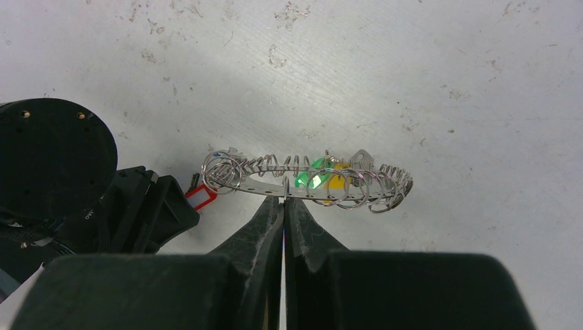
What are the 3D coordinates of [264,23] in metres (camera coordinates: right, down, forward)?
(-0.027, -0.150, 0.318)

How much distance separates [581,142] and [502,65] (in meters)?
0.103

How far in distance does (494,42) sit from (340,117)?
161 mm

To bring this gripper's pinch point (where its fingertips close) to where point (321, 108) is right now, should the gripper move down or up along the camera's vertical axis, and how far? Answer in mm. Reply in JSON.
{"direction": "up", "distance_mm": 77}

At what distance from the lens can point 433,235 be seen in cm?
31.0

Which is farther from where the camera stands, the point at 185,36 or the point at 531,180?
the point at 185,36

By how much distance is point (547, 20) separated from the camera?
27.3 cm

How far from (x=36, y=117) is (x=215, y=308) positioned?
0.156 m

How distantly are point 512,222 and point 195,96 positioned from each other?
1.180 feet

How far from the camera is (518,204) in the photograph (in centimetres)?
29.3

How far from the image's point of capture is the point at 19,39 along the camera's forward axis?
0.373 metres

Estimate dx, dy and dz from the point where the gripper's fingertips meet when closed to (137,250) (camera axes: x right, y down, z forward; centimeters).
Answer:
(-11.6, 4.9, 8.2)

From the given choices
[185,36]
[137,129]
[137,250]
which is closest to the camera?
[137,250]

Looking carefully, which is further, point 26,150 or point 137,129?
point 137,129

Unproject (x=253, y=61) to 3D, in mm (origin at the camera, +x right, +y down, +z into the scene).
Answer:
(-39, -112, 324)

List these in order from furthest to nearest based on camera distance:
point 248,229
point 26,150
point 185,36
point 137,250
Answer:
point 185,36, point 137,250, point 26,150, point 248,229

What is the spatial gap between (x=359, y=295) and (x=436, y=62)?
1.040 ft

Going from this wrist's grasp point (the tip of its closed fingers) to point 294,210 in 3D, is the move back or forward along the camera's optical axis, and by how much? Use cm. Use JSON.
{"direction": "back", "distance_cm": 3.3}

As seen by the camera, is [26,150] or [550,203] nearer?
[26,150]

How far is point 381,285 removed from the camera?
0.032 metres

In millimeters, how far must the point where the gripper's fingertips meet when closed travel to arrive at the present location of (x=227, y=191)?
201

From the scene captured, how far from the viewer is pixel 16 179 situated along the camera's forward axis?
135 millimetres

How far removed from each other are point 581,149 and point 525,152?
4.7cm

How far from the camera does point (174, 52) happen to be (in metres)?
0.339

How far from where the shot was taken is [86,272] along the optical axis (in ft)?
0.107

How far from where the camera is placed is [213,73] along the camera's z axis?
0.333m

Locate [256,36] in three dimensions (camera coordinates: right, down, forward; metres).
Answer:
(-0.035, -0.138, 0.321)
